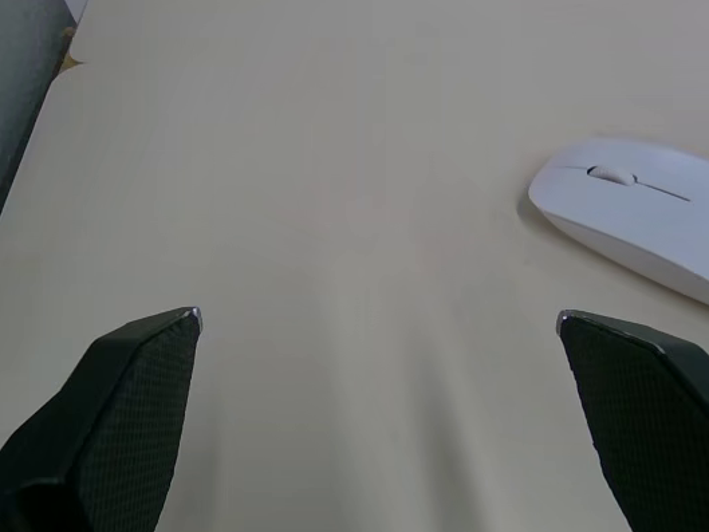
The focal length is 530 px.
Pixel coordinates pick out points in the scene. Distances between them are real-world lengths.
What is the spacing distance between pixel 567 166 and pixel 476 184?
39mm

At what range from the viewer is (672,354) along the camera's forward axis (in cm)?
7.4

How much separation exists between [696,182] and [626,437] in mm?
176

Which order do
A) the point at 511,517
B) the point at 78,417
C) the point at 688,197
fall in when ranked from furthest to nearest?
the point at 688,197, the point at 511,517, the point at 78,417

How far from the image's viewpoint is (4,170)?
0.318m

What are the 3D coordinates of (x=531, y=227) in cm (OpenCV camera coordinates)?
(7.4, -1.6, 22.6)

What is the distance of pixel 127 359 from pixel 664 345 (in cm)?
7.5

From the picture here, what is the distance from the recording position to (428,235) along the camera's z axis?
22.9 cm

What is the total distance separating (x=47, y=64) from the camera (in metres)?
0.402

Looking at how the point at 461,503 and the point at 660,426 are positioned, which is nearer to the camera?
the point at 660,426

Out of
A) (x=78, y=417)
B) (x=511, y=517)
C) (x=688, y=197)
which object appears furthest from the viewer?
(x=688, y=197)

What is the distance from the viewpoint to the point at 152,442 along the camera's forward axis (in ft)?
0.244

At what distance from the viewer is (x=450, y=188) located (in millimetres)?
245

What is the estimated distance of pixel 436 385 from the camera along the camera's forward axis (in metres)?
0.185

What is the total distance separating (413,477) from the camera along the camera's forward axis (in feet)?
0.544

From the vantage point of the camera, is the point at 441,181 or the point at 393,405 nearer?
the point at 393,405

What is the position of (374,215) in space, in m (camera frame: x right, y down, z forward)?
(0.009, -0.023, 0.239)

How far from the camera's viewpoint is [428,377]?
187 mm

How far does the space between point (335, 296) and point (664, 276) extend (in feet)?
0.396

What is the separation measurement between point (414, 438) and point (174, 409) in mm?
106

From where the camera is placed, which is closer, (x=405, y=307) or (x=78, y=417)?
(x=78, y=417)

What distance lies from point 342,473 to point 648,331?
4.45 inches

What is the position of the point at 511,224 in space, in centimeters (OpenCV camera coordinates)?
(6.6, -1.8, 22.8)
